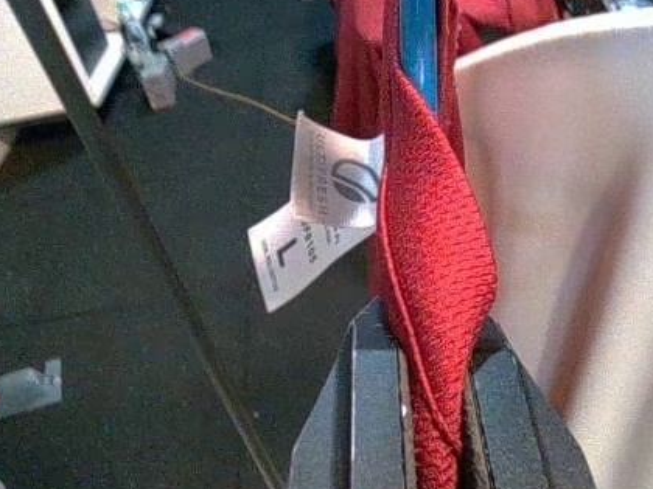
- distance from the spot at pixel x=299, y=460 to the red fabric located at x=433, y=253: 2.9 cm.
- lens-to-spot at pixel x=378, y=430 distance: 7.1 cm.
- 3D distance between the spot at pixel x=378, y=430 and the spot at pixel x=468, y=454: 1.1 cm.
- the red fabric located at x=433, y=253 depth: 7.9 cm.
- the spot at pixel x=381, y=446 depth (from camera): 6.9 cm.
- the spot at pixel x=450, y=159 camera depth: 8.2 cm.
- the spot at pixel x=299, y=460 depth from viewpoint: 7.3 cm.
- point-to-point distance the spot at pixel x=490, y=396–the spot at pixel x=450, y=159: 3.1 cm.
